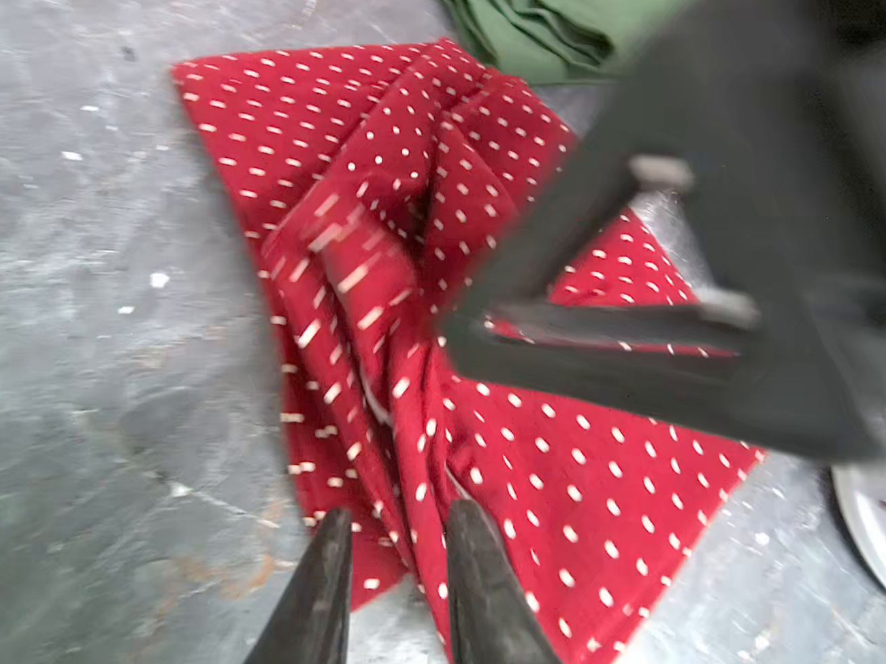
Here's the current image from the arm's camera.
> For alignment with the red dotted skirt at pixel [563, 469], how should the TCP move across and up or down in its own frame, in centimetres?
right by 6 cm and down by 5 cm
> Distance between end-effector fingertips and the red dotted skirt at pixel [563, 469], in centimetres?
11 cm
